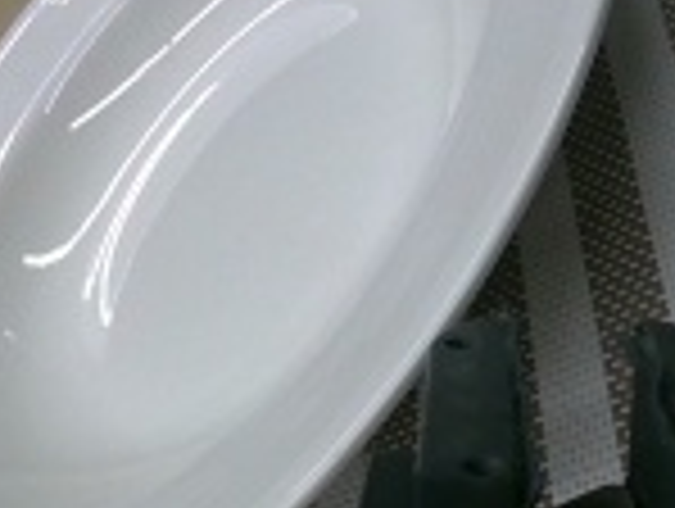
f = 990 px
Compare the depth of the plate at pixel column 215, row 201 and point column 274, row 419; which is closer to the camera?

point column 274, row 419

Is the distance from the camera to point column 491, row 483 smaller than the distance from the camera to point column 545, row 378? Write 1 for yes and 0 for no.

1

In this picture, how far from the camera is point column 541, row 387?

144 millimetres

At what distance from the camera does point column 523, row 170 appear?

116 millimetres

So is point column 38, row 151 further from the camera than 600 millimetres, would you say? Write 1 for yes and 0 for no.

0

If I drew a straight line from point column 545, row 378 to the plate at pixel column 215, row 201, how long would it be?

108 millimetres

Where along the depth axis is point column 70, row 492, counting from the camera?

187 millimetres

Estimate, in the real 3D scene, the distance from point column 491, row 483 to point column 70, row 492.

132 millimetres

